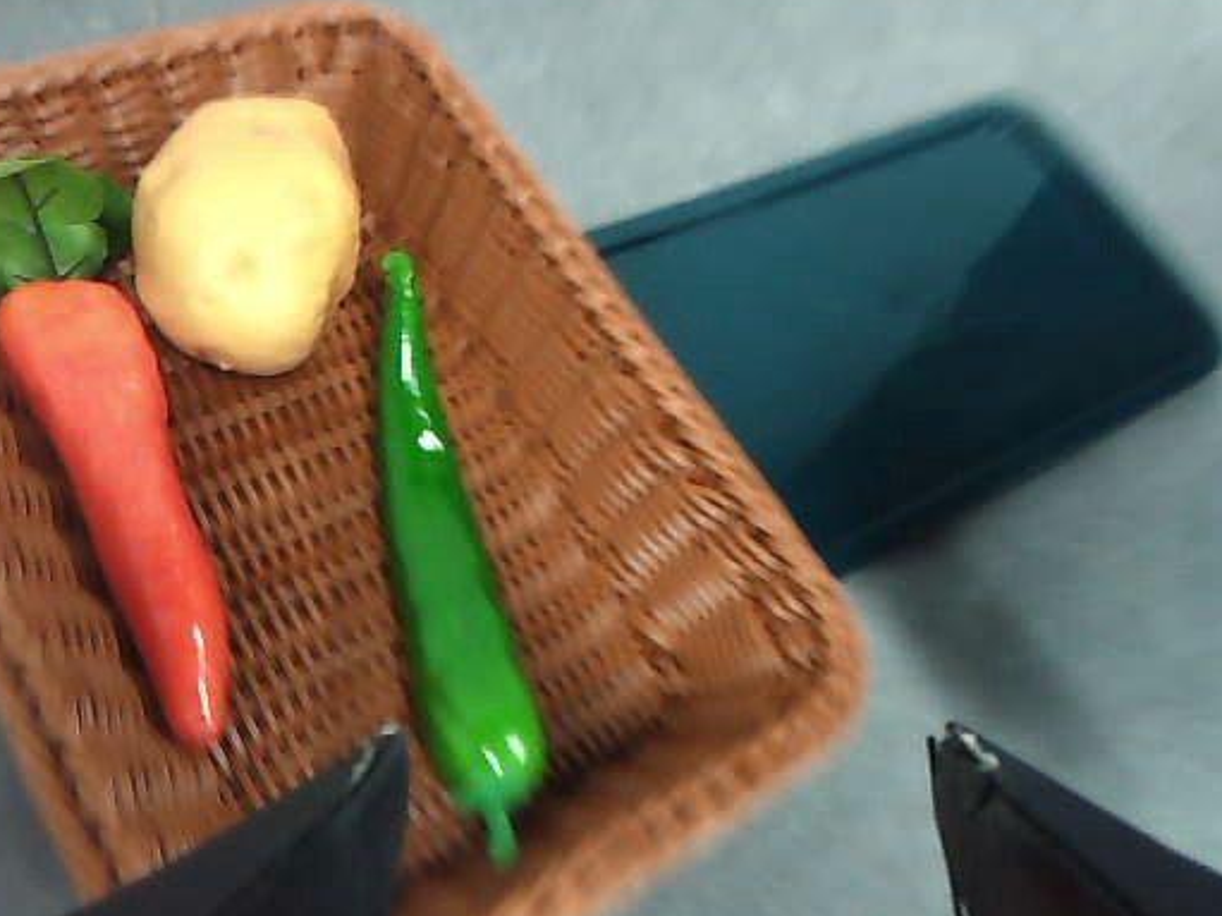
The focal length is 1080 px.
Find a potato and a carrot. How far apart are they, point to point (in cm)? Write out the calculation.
Potato: pixel (247, 230), depth ≈ 31.1 cm
Carrot: pixel (120, 498), depth ≈ 29.4 cm
Offset across the image ≈ 8.2 cm
Depth offset = 31.1 - 29.4 = 1.7 cm
Distance = √(offset across the image² + depth offset²) = √(8.2² + 1.7²) = 8.4 cm
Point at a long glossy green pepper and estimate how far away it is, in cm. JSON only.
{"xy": [448, 575], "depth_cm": 30.6}
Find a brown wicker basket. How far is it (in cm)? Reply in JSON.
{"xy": [682, 570], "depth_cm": 33.0}
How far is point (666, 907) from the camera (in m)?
0.320
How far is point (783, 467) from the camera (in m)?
0.391
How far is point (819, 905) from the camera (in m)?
0.331
